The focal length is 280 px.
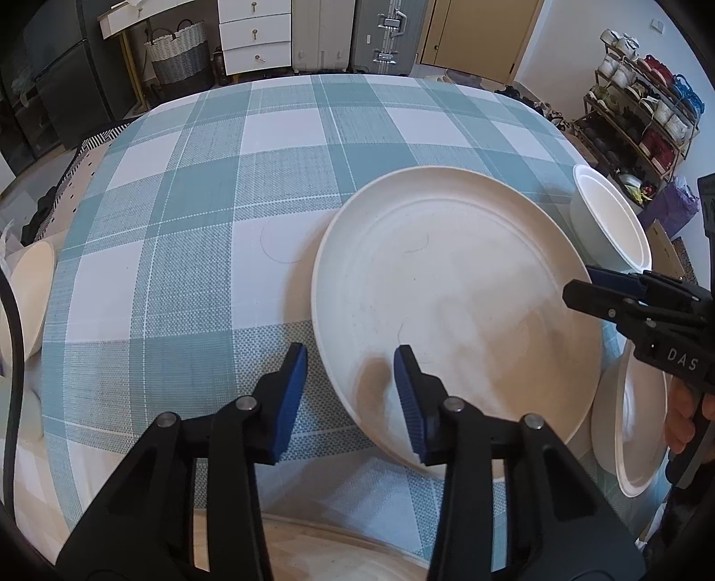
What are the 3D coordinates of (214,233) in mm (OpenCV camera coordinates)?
(-102, -34, 183)

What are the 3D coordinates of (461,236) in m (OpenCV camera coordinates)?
(0.086, -0.033, 0.197)

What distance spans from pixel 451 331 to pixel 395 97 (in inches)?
12.57

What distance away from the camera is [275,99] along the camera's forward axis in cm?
28.3

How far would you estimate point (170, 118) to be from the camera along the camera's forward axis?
0.859 ft

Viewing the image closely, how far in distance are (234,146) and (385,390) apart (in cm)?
25.5

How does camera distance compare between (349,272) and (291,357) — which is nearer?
(291,357)

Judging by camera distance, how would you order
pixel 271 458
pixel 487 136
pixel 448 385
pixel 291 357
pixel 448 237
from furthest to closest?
pixel 487 136 → pixel 448 237 → pixel 448 385 → pixel 291 357 → pixel 271 458

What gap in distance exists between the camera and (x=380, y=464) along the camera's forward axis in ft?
0.417

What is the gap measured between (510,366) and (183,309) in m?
0.224

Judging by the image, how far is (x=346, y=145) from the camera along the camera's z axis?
0.244 metres

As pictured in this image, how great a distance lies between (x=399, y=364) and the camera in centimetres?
11.3

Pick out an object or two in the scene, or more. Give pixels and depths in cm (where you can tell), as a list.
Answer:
- checked table (214, 188): 20.5 cm
- smaller white dish (634, 429)
- large cream plate (456, 304): 17.4 cm

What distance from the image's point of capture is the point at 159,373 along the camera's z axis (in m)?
0.134

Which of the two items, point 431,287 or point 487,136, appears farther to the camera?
point 487,136

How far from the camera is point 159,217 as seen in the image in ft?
0.614

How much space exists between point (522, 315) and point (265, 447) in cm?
19.0

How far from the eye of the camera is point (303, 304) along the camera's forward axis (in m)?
0.167
